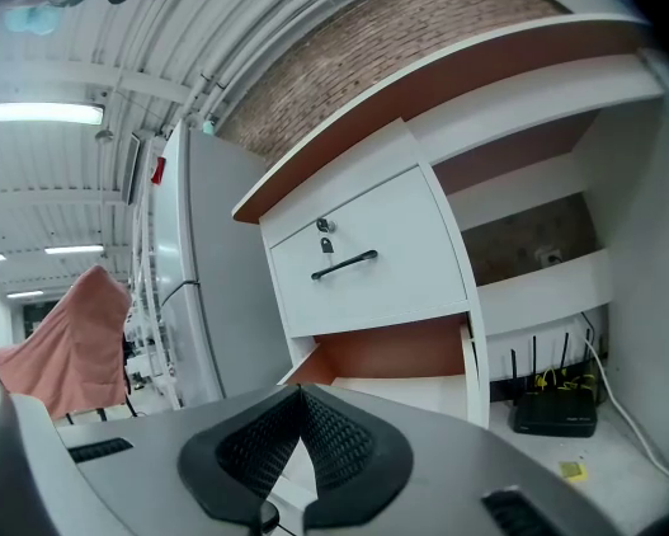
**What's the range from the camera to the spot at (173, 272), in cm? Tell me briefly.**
In this image, the depth of the spot at (173, 272) is roughly 54.7 cm.

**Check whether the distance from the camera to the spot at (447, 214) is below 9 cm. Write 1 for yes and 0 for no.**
0

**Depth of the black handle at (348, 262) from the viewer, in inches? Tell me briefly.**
Looking through the camera, the black handle at (348, 262) is about 10.2 in away.

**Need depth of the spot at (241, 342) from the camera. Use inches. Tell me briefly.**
Relative to the camera, the spot at (241, 342) sits at a depth of 23.3 in.

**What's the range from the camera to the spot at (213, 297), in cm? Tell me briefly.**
From the lens, the spot at (213, 297) is about 56.0 cm away.

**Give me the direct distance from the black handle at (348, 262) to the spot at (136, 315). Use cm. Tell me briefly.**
The distance of the black handle at (348, 262) from the spot at (136, 315) is about 220.1 cm.

